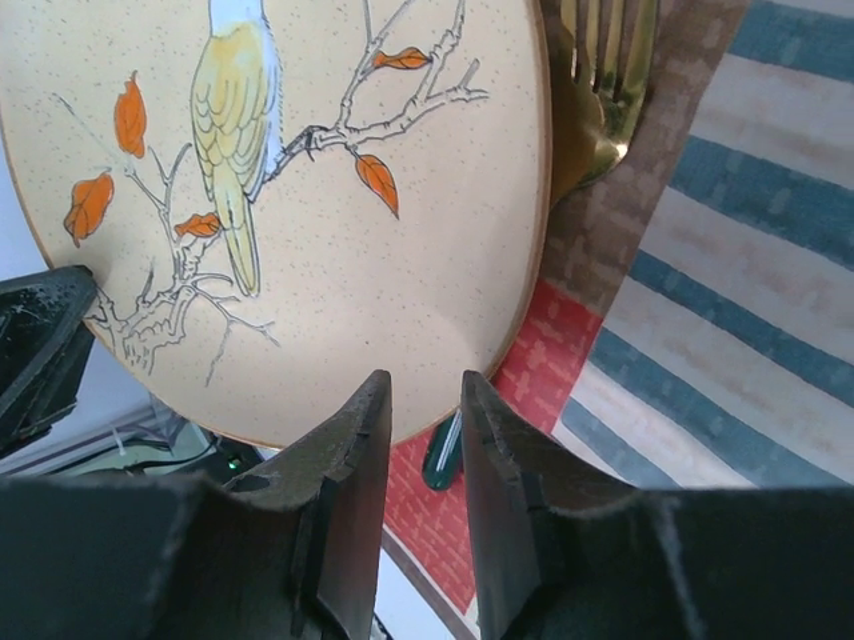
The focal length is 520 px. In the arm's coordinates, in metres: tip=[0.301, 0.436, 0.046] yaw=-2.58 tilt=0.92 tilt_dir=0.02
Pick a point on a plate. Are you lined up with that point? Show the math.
Plate: at (298, 187)
Spot straight below the gripper: (462, 360)
Gap right in the image ≈ -0.067 m
Gap up in the image ≈ 0.043 m
Image right, in the arm's axes = (cos(yaw), sin(yaw)) = (cos(-2.58), sin(-2.58)) = (-0.846, -0.533)
Image up, in the arm's axes = (-sin(yaw), cos(yaw)) = (0.533, -0.846)
Move = gap right * image right + gap up * image up = -0.067 * (-0.846, -0.533) + 0.043 * (0.533, -0.846) = (0.080, -0.001) m
New position = tip + move = (0.301, 0.436) + (0.080, -0.001) = (0.381, 0.435) m
Distance to move = sqrt(0.080^2 + (-0.001)^2) = 0.080 m
Lined up (within 0.02 m)? 0.080 >= 0.02, so no
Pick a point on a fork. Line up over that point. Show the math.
Fork: at (597, 92)
Spot straight below the gripper: (462, 360)
Gap right in the image ≈ 0.024 m
Gap up in the image ≈ 0.076 m
Image right, in the arm's axes = (cos(yaw), sin(yaw)) = (cos(-2.58), sin(-2.58)) = (-0.846, -0.533)
Image up, in the arm's axes = (-sin(yaw), cos(yaw)) = (0.533, -0.846)
Move = gap right * image right + gap up * image up = 0.024 * (-0.846, -0.533) + 0.076 * (0.533, -0.846) = (0.020, -0.077) m
New position = tip + move = (0.301, 0.436) + (0.020, -0.077) = (0.321, 0.359) m
Distance to move = sqrt(0.020^2 + (-0.077)^2) = 0.080 m
Lined up before the move (within 0.02 m)? 0.080 >= 0.02, so no
